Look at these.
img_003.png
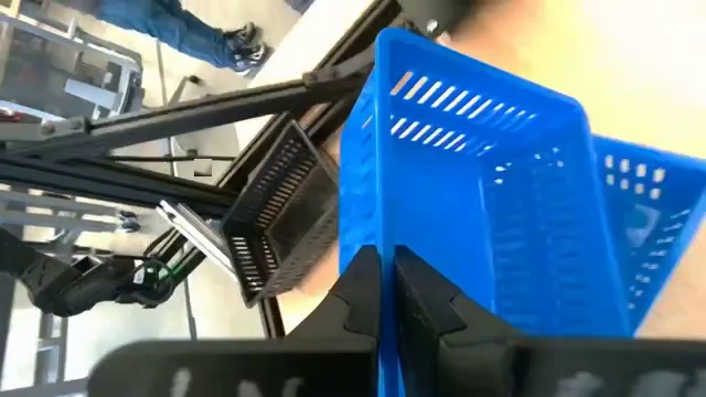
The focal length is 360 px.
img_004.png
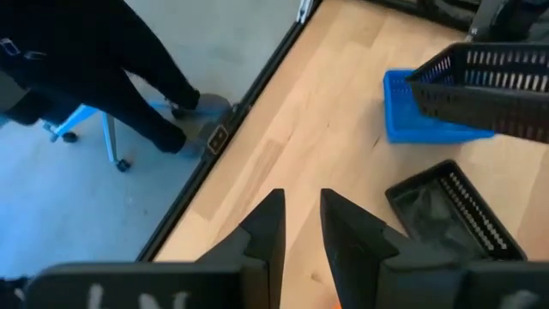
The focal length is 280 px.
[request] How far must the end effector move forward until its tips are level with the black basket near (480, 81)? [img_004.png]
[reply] 236 millimetres.
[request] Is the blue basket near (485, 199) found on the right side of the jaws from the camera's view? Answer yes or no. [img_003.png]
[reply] Yes.
